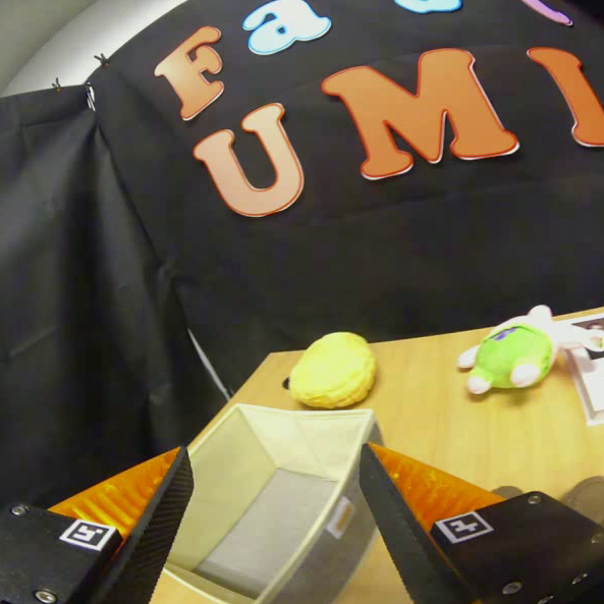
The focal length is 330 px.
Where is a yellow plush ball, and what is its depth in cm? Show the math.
Pixel: (333, 369)
Opposite edges: (290, 371), (376, 371)
Size in the image = 376 - 290 = 86 px
True size: about 15.4 cm
Distance from the camera = focal length * true size / size in the image = 330 * 15.4 / 86 = 59.1 cm
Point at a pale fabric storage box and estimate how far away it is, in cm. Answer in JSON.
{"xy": [276, 504], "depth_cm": 40.9}
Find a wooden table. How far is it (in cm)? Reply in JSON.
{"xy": [530, 442], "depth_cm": 30.6}
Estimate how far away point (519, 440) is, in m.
0.319
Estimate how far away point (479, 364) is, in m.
0.431
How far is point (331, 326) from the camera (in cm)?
89.1
